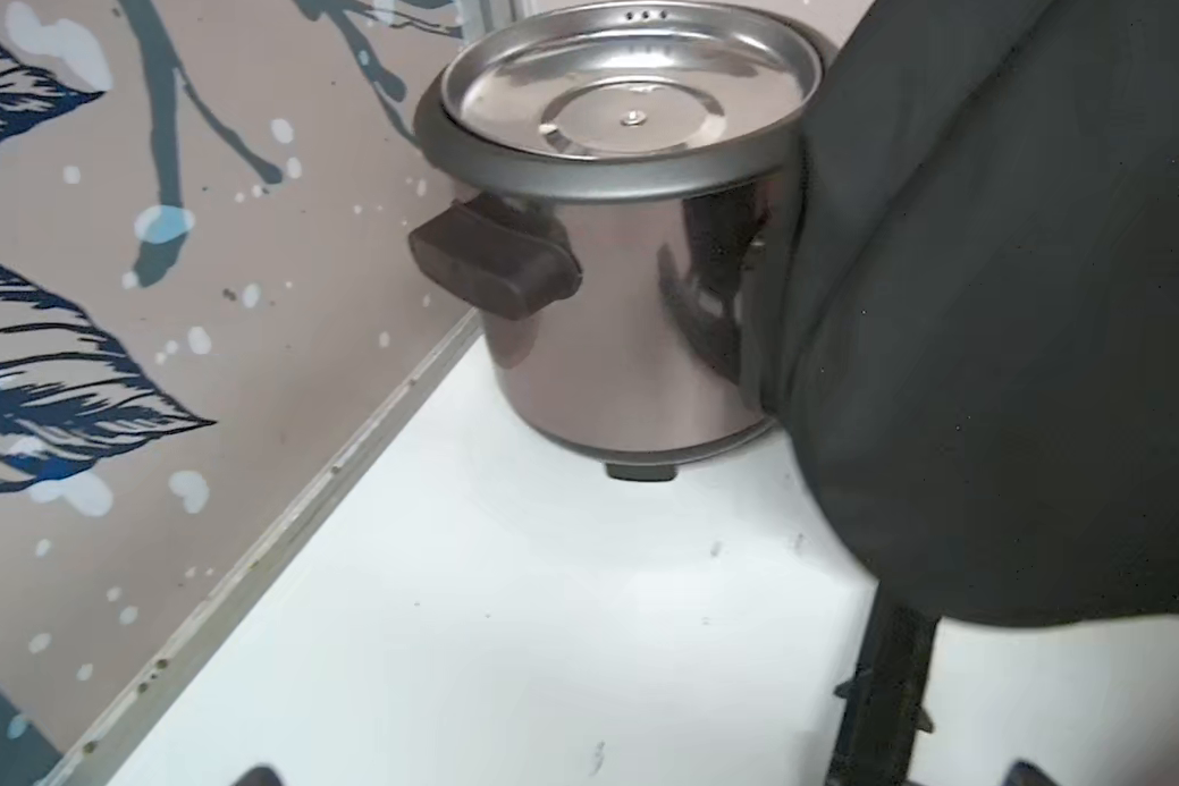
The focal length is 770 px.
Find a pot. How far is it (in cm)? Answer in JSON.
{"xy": [565, 275], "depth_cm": 31.4}
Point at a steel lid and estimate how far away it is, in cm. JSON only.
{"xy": [604, 100], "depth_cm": 38.5}
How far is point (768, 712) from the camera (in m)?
0.308
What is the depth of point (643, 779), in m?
0.293
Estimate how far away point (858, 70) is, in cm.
23.2
